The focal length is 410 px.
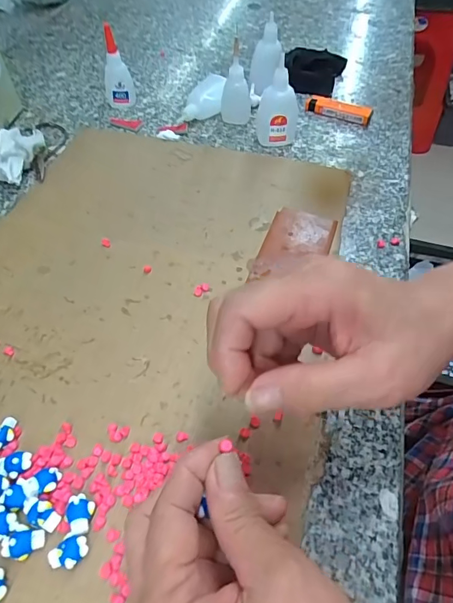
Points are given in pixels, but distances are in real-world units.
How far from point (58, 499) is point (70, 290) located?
0.164m

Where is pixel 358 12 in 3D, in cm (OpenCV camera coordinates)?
(22.5, -49.3, 69.8)

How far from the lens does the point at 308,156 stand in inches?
18.23

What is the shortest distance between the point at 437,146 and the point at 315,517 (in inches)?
70.86

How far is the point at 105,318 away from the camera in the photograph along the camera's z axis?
0.331 metres

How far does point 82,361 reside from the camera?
307 mm

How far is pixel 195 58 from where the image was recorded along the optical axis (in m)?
0.604

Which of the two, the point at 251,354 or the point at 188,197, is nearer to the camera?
the point at 251,354

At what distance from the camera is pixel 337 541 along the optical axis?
0.241 m

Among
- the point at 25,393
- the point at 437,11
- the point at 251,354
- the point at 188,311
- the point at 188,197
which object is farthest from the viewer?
the point at 437,11

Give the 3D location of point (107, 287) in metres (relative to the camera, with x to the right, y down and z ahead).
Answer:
(-0.101, -0.012, 0.349)

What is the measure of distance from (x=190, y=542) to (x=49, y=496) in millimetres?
132

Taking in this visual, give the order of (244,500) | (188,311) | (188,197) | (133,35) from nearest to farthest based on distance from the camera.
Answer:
1. (244,500)
2. (188,311)
3. (188,197)
4. (133,35)

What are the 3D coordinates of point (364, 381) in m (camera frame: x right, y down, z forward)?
(0.058, 0.034, 0.173)

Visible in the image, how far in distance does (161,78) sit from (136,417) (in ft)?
1.608

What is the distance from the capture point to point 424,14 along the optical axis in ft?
4.476

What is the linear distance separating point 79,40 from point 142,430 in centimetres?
64.2

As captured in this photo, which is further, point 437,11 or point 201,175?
point 437,11

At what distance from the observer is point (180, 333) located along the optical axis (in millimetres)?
322

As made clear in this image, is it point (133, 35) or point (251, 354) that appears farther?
point (133, 35)

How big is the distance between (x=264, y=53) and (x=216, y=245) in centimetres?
28.2

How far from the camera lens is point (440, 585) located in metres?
0.194

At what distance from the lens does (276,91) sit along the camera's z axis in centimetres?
42.5
